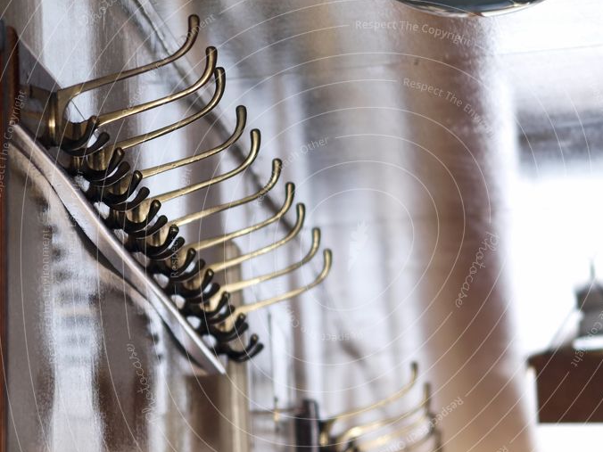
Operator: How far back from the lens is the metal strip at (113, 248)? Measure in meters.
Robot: 1.48m
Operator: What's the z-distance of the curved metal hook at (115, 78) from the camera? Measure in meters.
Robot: 1.40m
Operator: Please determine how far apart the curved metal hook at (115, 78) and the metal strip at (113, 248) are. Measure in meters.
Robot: 0.19m
